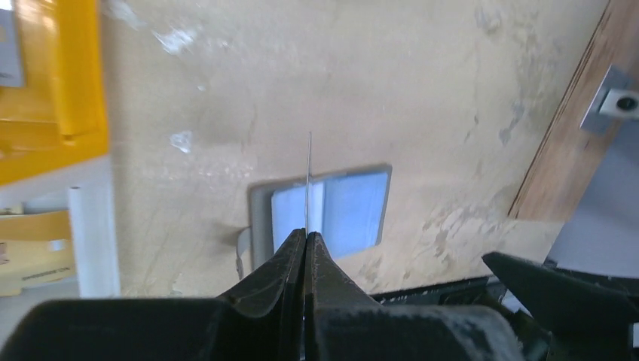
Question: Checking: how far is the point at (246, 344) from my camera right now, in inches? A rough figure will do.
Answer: 2 inches

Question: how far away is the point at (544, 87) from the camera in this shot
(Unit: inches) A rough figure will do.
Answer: 18 inches

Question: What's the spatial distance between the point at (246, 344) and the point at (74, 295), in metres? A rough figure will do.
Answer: 0.27 metres

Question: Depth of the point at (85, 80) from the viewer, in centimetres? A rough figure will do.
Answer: 17 centimetres

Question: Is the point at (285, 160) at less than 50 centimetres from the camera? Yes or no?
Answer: yes

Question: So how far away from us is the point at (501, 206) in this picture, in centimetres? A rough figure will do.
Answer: 52 centimetres

